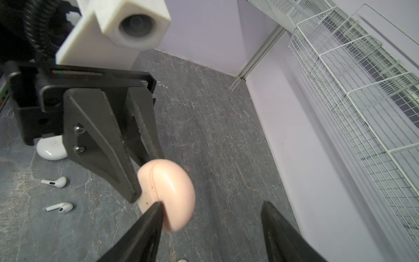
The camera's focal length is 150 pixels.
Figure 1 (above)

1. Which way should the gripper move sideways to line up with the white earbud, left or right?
Left
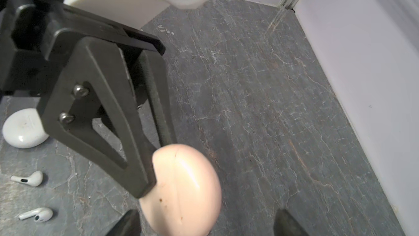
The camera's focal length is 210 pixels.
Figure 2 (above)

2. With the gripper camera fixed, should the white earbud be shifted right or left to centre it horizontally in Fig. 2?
Right
